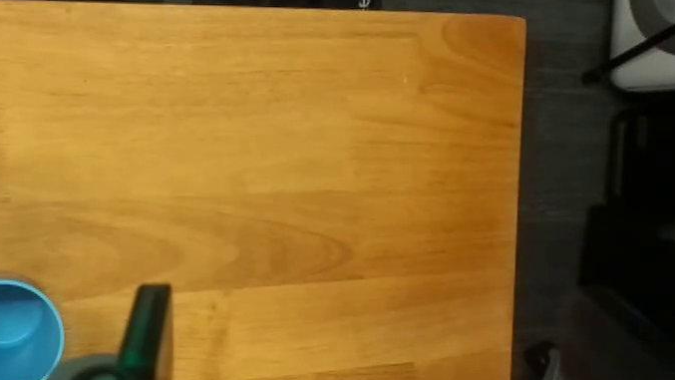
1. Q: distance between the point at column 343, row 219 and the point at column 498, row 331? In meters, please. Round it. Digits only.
0.2
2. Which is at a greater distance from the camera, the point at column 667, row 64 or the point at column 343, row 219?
point at column 667, row 64
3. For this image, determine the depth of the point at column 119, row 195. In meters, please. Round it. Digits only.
0.5
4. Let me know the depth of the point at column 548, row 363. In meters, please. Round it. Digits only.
1.5
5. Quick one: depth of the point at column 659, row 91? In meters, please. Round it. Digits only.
1.5
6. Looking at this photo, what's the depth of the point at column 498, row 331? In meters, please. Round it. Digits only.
0.7
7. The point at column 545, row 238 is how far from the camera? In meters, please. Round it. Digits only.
1.6
